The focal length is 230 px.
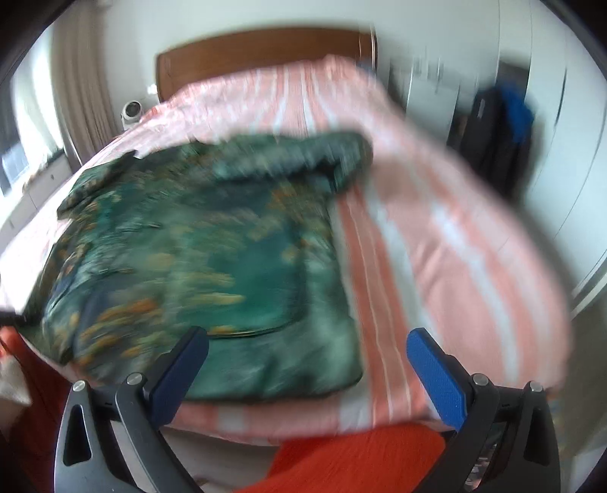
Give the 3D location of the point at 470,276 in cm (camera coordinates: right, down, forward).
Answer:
(22.0, 2.0, 25.4)

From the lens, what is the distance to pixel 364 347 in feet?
0.723

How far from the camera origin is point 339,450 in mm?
165

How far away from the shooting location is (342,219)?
0.332 m

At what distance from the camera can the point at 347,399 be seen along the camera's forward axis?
0.192 m

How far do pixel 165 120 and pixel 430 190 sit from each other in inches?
51.32

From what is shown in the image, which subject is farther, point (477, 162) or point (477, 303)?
point (477, 162)

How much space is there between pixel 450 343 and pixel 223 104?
4.521ft

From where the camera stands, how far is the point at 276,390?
16.3 centimetres

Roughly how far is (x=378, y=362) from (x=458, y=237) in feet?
0.735

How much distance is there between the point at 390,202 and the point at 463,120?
2.012 meters

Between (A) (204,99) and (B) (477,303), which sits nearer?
(B) (477,303)

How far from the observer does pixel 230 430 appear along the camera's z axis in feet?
0.603

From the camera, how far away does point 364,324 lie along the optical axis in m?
0.236

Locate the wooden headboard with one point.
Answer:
(262,53)

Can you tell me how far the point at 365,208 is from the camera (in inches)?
13.54

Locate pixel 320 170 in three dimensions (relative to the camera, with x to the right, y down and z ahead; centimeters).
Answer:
(2.6, -14.7, 36.1)

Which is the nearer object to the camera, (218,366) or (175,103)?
(218,366)
